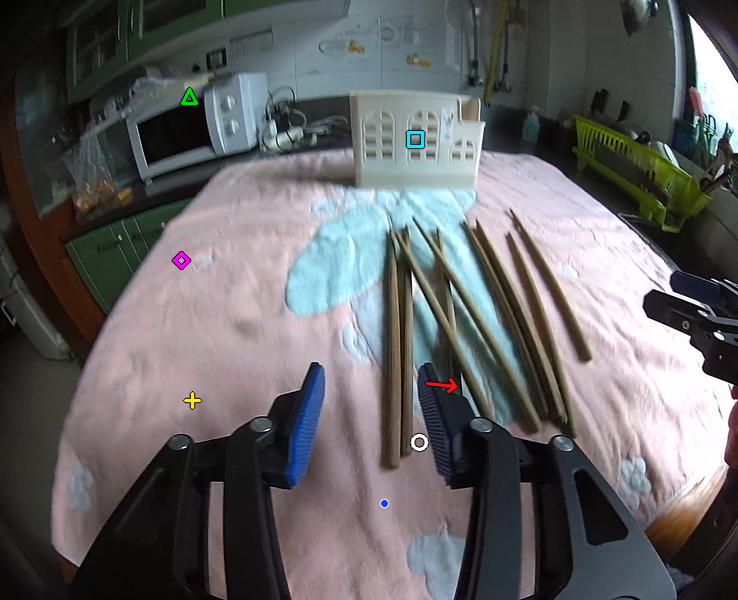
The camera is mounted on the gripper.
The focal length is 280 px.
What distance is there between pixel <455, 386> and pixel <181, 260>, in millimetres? 313 mm
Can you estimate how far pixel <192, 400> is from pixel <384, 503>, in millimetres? 140 mm
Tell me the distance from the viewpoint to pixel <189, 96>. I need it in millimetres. 528 mm
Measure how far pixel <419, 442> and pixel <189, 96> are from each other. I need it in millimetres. 936 mm
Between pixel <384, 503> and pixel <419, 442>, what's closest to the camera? Pixel <384, 503>
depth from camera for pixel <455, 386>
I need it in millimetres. 169 mm
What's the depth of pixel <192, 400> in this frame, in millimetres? 158 mm
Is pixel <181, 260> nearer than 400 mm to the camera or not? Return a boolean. True
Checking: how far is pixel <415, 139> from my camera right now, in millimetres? 341 mm
